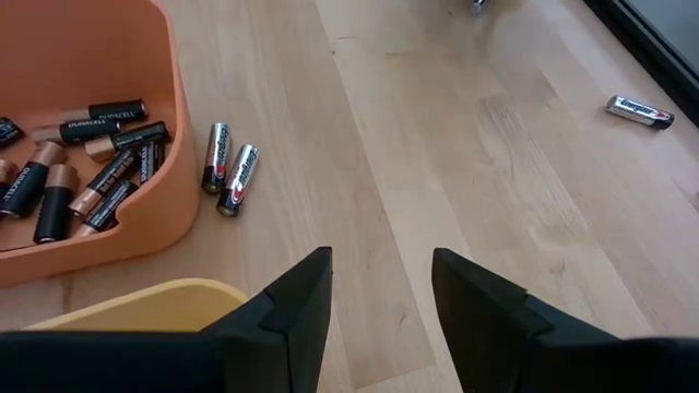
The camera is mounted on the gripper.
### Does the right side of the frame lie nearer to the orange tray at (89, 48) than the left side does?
no

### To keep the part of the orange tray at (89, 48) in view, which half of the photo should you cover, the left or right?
right

